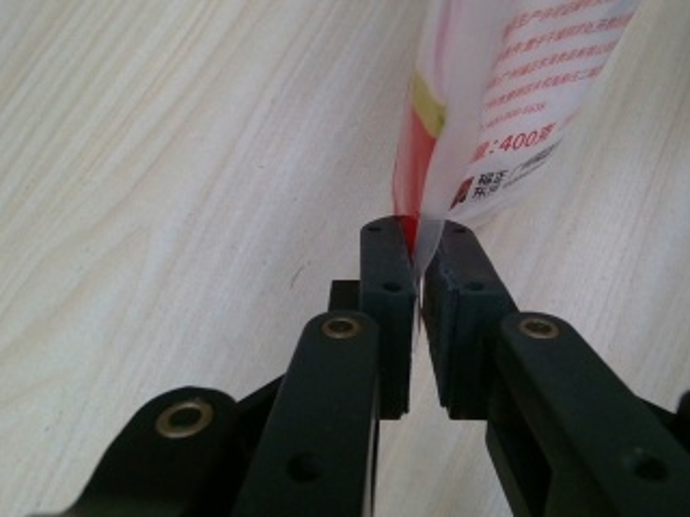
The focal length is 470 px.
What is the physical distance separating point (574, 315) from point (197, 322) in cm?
12.9

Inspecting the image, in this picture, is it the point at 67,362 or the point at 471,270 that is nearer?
the point at 471,270

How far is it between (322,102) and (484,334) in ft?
0.43

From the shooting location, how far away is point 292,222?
0.17 metres

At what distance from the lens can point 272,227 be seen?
0.17m

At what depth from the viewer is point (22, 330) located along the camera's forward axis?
169 mm

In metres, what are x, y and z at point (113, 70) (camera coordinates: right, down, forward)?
(-0.093, -0.076, 0.196)

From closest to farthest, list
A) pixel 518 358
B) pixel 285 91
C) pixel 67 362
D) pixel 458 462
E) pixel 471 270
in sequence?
pixel 518 358 < pixel 471 270 < pixel 458 462 < pixel 67 362 < pixel 285 91

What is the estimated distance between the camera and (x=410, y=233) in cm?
10.4

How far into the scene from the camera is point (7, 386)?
0.16m

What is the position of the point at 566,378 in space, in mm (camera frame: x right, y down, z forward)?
(30, 16, 61)

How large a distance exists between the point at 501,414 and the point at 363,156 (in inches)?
4.77

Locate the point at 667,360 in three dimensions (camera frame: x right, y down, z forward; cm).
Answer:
(10.7, 3.4, 14.6)

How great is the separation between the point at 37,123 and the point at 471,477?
206mm

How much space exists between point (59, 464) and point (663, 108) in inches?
9.76

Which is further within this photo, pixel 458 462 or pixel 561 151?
pixel 561 151

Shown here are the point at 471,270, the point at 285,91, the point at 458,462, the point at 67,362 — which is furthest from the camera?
the point at 285,91

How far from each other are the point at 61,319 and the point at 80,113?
82 millimetres

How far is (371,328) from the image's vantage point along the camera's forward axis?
0.248ft

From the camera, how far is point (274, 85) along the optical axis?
188 millimetres

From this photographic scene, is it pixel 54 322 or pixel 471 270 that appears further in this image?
pixel 54 322

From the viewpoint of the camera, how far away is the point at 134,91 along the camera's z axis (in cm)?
19.2

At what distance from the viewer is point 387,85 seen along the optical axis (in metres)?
0.18
